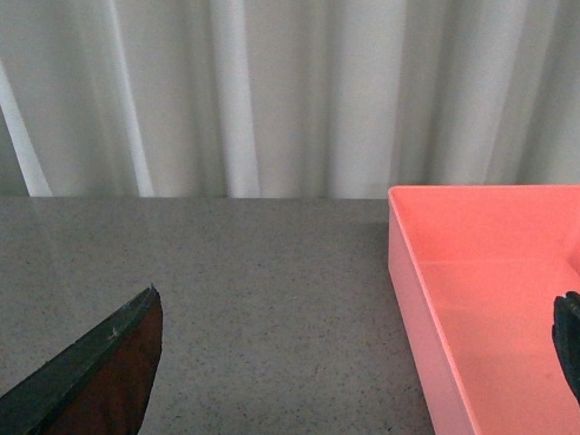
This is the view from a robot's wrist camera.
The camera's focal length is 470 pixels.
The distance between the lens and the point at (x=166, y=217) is 65.8 centimetres.
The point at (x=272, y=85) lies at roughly 61.4 centimetres from the camera.
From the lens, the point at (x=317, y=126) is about 68.2 centimetres away.
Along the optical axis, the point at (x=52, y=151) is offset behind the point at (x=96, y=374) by 60.5 centimetres.
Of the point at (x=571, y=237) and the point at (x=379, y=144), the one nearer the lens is the point at (x=571, y=237).
